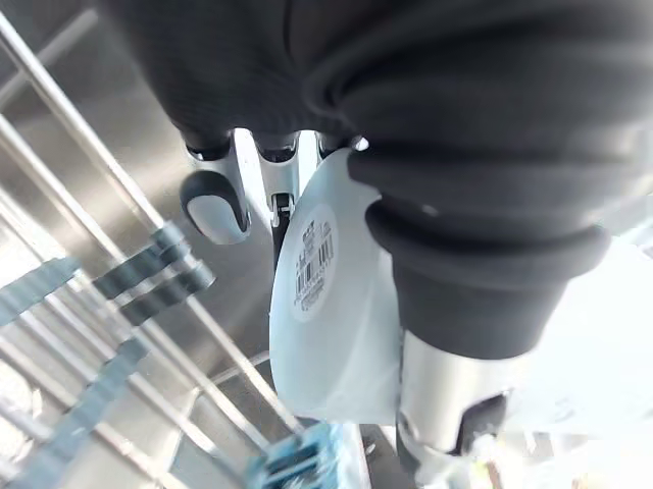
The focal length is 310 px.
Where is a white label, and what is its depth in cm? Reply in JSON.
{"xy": [316, 255], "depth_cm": 9.6}
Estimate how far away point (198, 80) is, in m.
0.064
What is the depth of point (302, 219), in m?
0.108
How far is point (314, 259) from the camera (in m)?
0.097
